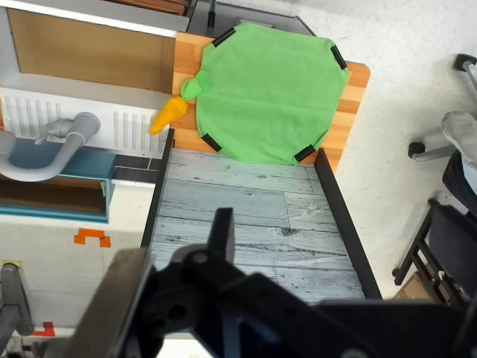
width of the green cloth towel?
0.314 m.
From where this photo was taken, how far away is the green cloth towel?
0.750 m.
